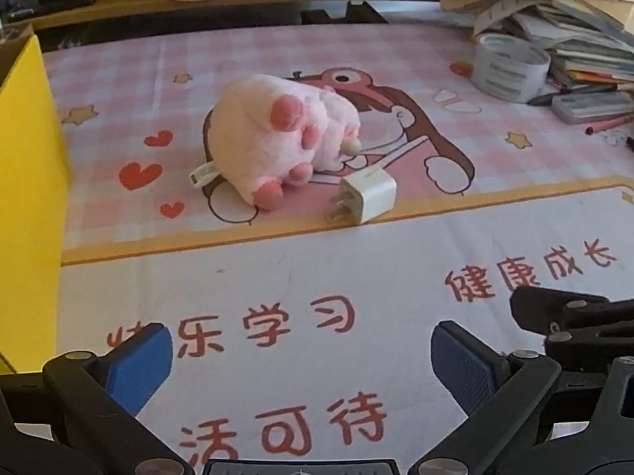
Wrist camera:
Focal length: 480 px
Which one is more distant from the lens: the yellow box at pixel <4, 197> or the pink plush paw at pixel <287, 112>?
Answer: The pink plush paw
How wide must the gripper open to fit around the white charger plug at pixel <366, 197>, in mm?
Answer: Roughly 32 mm
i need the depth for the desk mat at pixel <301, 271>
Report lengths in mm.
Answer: Roughly 280 mm
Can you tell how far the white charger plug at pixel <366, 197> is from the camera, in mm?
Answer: Roughly 294 mm
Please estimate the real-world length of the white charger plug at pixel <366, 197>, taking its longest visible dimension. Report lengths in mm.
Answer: Roughly 47 mm
